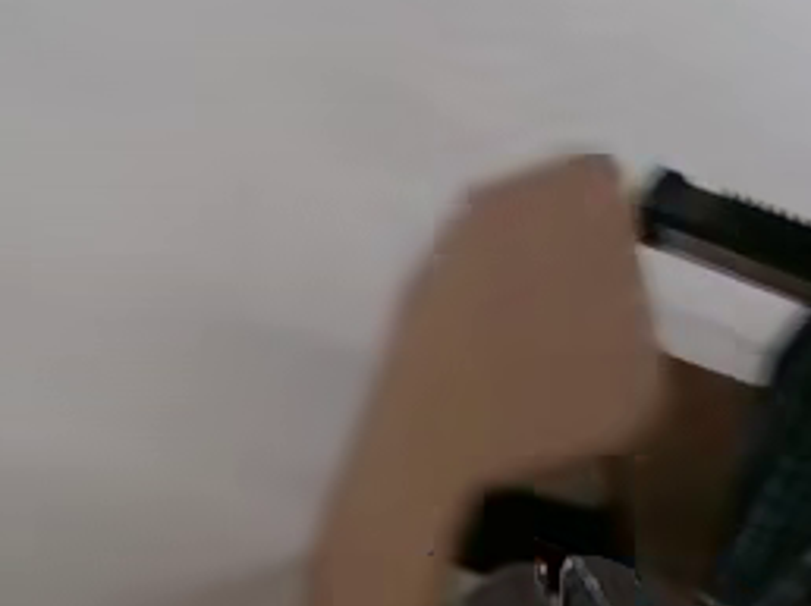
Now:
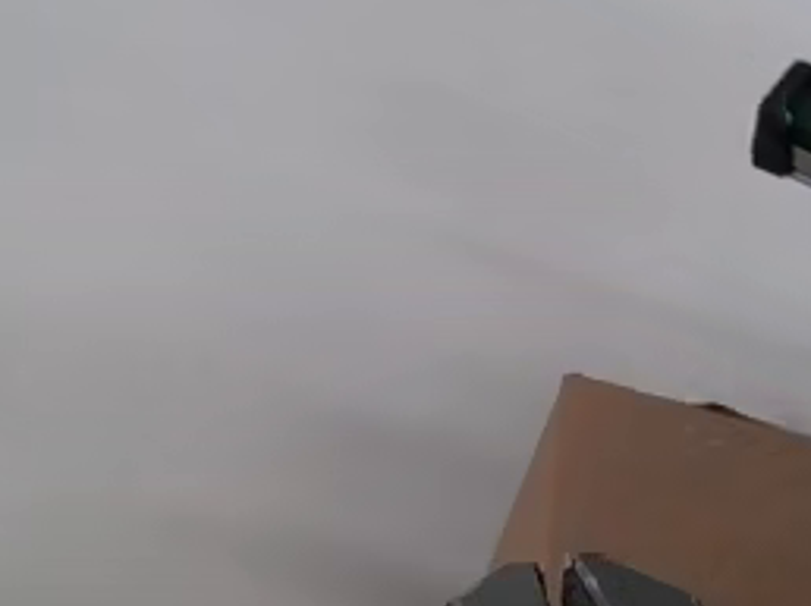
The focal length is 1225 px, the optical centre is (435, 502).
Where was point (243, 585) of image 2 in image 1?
[230, 512]
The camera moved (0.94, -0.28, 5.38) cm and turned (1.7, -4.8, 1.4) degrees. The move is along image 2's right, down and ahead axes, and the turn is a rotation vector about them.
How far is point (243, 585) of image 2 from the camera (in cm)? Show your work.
Match in image 1: (230, 512)
Lens distortion: small
Without the rotation = (230, 512) rotated by (-1.7, 4.8, -1.4) degrees = (335, 552)
Disparity in x = 335 - 243 = 92 px
Pixels from centre = 335 - 435 = -100 px
Depth = (focal length * move right - pixels from centre * move ahead) / disparity = (1225 * 0.94 - (-100) * 5.38) / 92 = (1151.5 - (-538)) / 92 = 1689.5 / 92 = 18.4 cm
